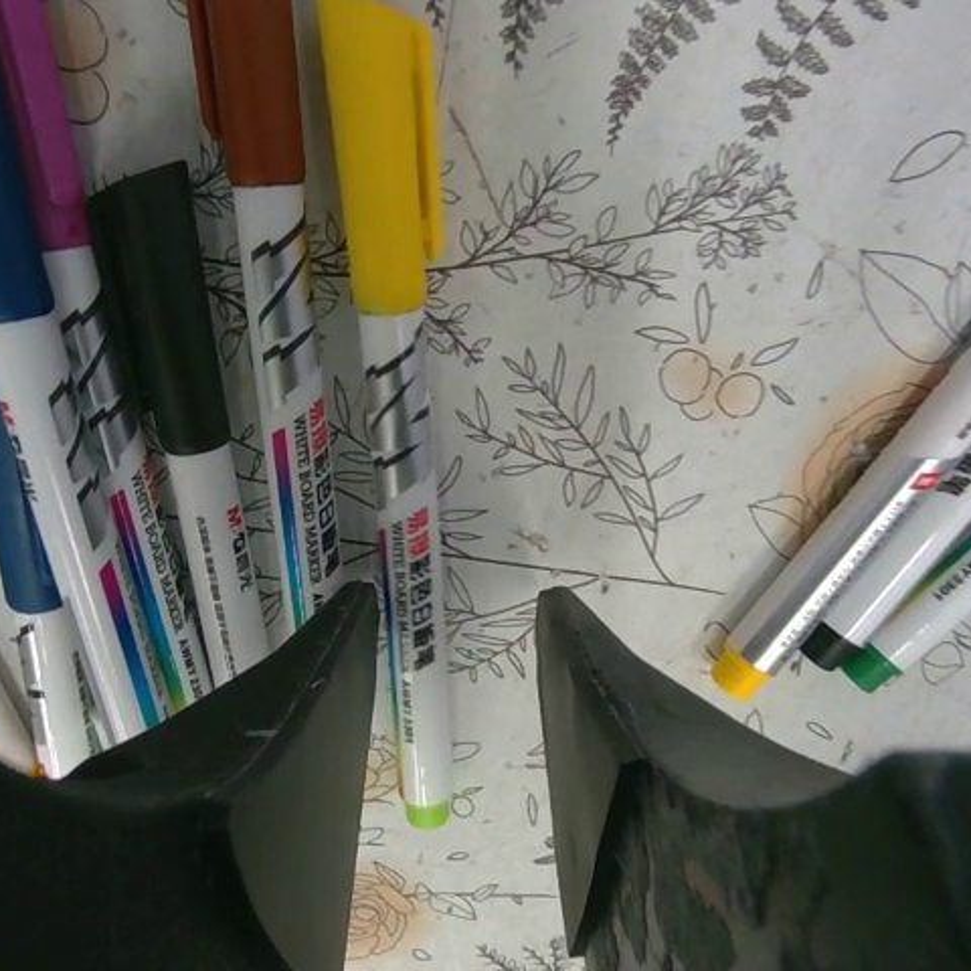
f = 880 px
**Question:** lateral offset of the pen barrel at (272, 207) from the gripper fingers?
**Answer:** left 2.5 centimetres

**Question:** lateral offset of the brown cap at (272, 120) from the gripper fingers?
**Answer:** left 2.5 centimetres

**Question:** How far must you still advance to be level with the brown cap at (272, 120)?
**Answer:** approximately 3.2 centimetres

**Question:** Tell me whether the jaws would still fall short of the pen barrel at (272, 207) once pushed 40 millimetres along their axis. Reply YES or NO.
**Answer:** NO

